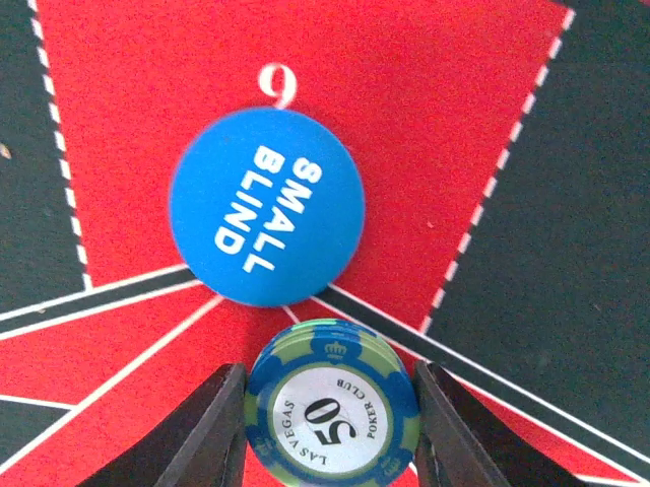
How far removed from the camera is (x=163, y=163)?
0.102 metres

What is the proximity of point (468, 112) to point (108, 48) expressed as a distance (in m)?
0.095

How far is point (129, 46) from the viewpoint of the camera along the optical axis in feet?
0.337

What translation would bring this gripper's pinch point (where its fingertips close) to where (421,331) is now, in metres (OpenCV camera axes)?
(0.023, -0.012, 0.004)

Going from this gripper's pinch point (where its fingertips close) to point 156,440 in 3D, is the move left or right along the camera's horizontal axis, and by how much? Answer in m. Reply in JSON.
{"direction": "left", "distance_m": 0.026}

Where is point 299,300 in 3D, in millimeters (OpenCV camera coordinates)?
(-6, 14, 98)

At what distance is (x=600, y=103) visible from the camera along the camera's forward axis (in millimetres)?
96

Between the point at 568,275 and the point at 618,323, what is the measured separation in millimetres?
17

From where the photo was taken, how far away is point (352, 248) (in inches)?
3.81

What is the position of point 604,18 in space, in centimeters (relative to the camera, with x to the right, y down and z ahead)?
(6.9, -5.5, 9.6)

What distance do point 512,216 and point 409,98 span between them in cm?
3.9

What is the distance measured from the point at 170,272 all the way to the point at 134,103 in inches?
1.78

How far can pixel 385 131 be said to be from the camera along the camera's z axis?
9.9 centimetres

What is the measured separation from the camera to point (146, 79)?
103 millimetres

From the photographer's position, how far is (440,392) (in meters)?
0.075

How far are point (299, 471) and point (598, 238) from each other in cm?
9.0

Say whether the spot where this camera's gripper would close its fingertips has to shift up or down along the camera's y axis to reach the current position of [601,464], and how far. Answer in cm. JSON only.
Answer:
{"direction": "down", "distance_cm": 2.0}

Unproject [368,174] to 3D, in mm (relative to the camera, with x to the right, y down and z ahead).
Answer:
(11, -17, 99)

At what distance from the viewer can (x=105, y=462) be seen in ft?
0.339

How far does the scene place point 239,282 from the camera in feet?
0.322

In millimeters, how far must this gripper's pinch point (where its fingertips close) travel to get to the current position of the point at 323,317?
17

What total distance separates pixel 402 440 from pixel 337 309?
0.033 meters
